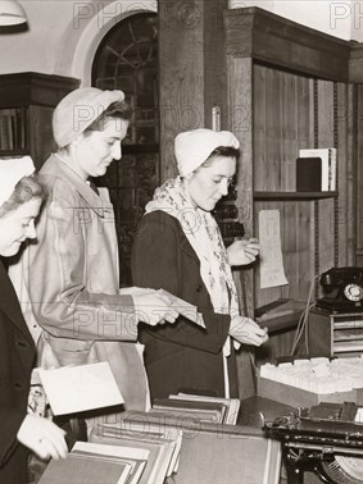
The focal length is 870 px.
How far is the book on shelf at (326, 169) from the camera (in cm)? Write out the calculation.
Edge pixels: (321, 148), (321, 192)
True size ≈ 24.6 cm
Size in pixels = 192 - 148 = 44 px
Distance from the camera = focal length × true size / size in pixels = 870 × 24.6 / 44 = 486.4 cm
